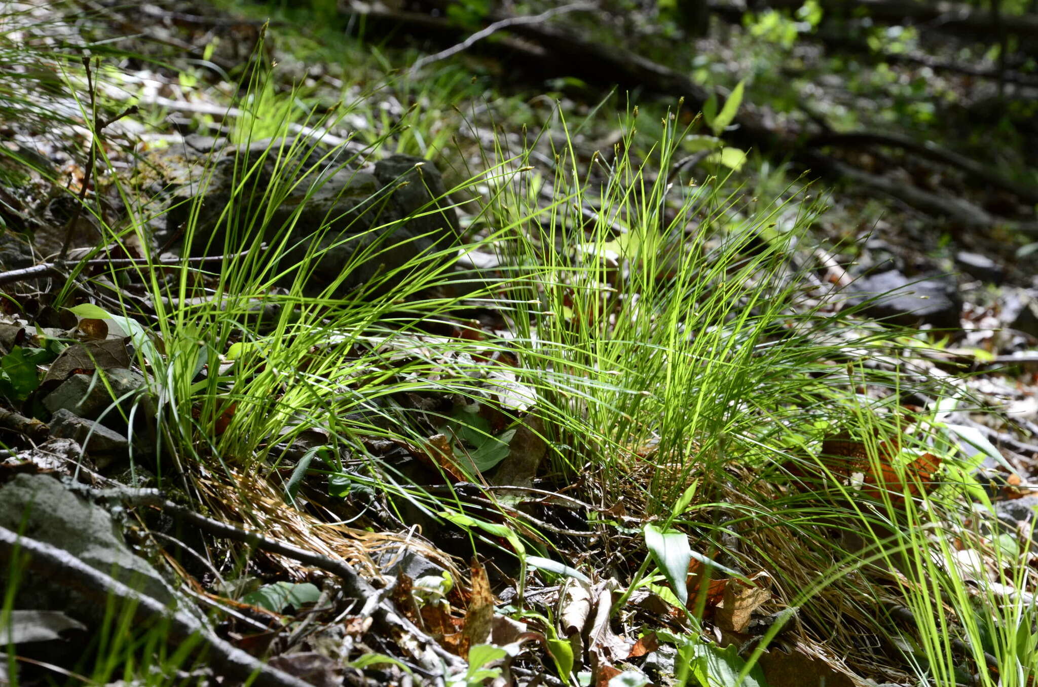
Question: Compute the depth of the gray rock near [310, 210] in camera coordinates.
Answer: 102.1 cm.

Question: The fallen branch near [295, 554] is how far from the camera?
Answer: 62.5 cm.

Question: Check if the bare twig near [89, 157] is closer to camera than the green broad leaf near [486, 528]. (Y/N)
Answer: N.

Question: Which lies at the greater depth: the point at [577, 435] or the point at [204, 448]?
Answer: The point at [577, 435].

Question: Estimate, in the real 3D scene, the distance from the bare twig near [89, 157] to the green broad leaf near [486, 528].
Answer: 45.0 cm.

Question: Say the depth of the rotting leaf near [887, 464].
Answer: 82.8 cm.

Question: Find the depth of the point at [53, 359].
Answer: 74.9 cm.

